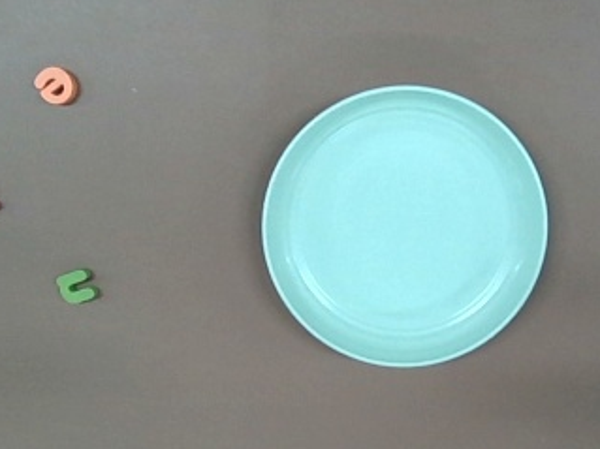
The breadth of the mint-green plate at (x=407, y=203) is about 19.8 centimetres.
